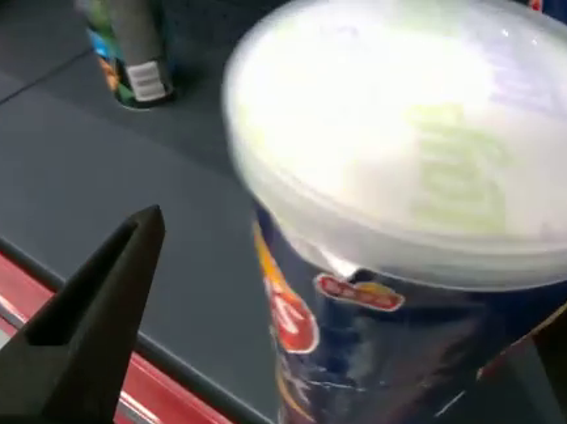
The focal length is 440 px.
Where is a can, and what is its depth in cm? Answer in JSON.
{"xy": [126, 21], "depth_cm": 33.7}
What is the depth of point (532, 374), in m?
0.243
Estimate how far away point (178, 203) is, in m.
0.335
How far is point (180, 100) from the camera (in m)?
0.416
